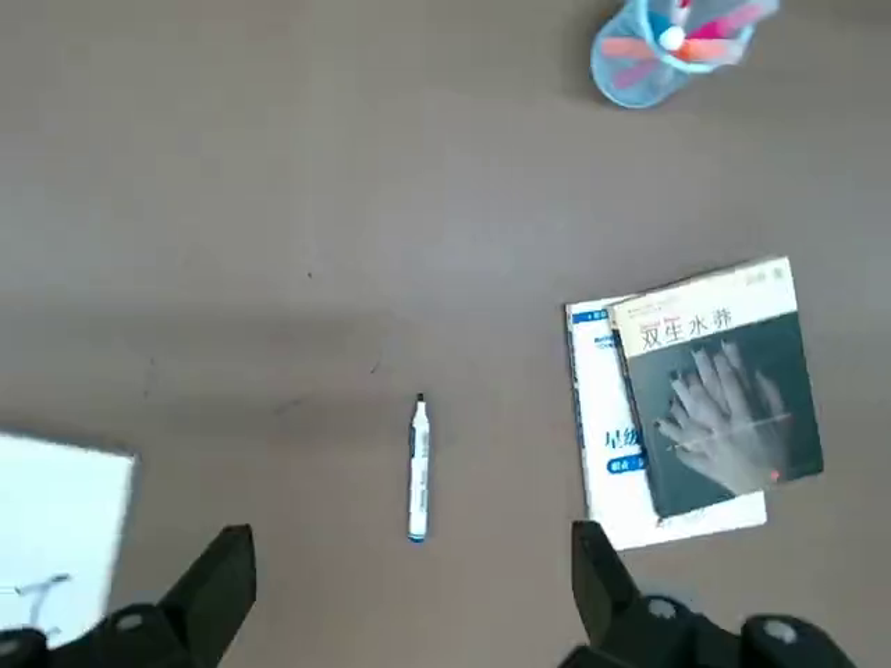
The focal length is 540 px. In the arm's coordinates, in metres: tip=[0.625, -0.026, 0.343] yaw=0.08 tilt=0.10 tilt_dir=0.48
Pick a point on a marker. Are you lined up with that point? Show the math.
Marker: at (419, 476)
Spot straight below the gripper: (404, 369)
Offset right in the image ≈ 0.012 m
Offset up in the image ≈ -0.097 m
Image right, in the arm's axes = (cos(yaw), sin(yaw)) = (cos(0.08), sin(0.08)) = (0.997, 0.080)
Image up, in the arm's axes = (-sin(yaw), cos(yaw)) = (-0.080, 0.997)
Move = offset right · image right + offset up · image up = 0.012 · (0.997, 0.080) + (-0.097) · (-0.080, 0.997) = (0.020, -0.096) m
Target = tip + move = (0.625, -0.026) + (0.020, -0.096) = (0.645, -0.122) m
Length of the move = √(0.020² + (-0.096)²) = 0.098 m
Lined up (within 0.02 m)? 0.098 ≥ 0.02, so no
